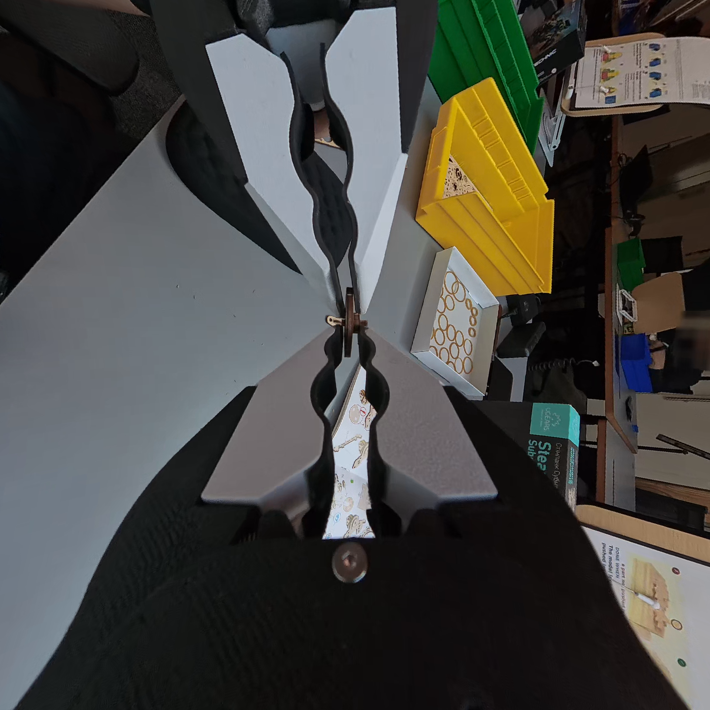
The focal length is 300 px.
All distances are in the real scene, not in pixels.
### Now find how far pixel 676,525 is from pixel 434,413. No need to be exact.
In the real scene, pixel 434,413 and pixel 676,525 are separated by 137 centimeters, point to point.

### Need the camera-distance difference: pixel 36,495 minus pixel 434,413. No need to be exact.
Relative to pixel 434,413, pixel 36,495 is further back by 10 centimeters.

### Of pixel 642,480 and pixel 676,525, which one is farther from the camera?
From the camera's viewpoint, the farther of pixel 676,525 and pixel 642,480 is pixel 642,480.

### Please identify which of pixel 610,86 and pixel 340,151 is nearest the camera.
Between pixel 610,86 and pixel 340,151, the one that comes first in depth is pixel 340,151.

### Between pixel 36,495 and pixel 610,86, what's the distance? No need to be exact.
The vector from pixel 36,495 to pixel 610,86 has a length of 137 centimeters.

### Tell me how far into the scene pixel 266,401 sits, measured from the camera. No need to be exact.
Seen from the camera, pixel 266,401 lies at a depth of 9 centimeters.

